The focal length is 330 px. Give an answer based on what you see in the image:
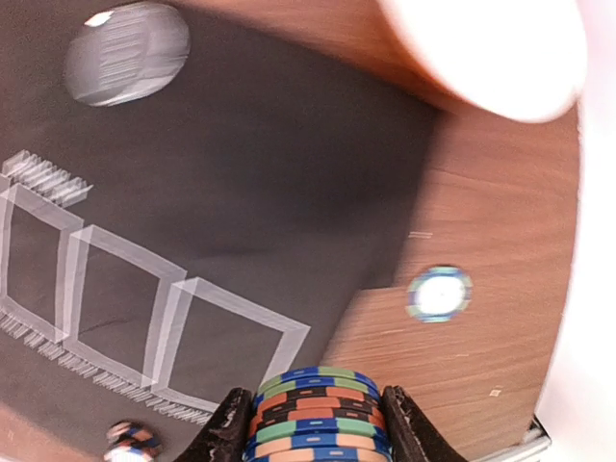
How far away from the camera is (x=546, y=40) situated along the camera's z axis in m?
0.13

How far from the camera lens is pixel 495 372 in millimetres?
228

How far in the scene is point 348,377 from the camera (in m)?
0.08

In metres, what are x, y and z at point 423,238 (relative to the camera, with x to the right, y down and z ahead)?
(0.069, 0.006, 0.195)

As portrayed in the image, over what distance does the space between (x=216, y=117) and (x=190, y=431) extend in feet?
0.74

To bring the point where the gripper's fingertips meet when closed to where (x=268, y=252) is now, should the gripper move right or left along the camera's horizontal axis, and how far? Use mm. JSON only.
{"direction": "left", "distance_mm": 26}

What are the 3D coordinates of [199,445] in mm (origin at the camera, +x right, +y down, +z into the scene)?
(-26, 49, 60)

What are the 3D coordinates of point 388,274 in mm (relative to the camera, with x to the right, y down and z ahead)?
(47, 28, 197)

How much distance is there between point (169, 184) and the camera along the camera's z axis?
0.17 m

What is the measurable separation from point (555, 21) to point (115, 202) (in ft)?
0.90

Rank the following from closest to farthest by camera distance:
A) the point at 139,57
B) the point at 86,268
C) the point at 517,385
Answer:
the point at 139,57
the point at 86,268
the point at 517,385

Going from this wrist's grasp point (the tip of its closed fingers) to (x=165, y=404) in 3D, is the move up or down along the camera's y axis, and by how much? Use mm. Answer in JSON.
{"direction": "down", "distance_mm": 75}

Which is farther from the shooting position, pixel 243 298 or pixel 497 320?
pixel 497 320

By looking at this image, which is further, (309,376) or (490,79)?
(490,79)

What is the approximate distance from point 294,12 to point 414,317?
0.20m

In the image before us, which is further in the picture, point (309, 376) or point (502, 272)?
point (502, 272)

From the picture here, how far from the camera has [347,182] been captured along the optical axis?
7.15 inches

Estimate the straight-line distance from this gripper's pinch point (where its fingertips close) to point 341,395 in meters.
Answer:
0.02

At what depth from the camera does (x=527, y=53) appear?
129 mm

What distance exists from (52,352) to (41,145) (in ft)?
0.51

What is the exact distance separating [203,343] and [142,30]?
0.635 ft

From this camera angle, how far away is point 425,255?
0.20 meters

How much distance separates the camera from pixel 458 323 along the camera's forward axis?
0.695ft

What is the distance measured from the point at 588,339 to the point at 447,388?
0.15 metres

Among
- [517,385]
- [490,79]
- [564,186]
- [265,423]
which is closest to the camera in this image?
[265,423]

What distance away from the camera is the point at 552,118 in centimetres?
18.6

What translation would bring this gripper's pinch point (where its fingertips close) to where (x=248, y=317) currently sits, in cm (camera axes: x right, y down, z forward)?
(-4.0, -0.2, 9.7)
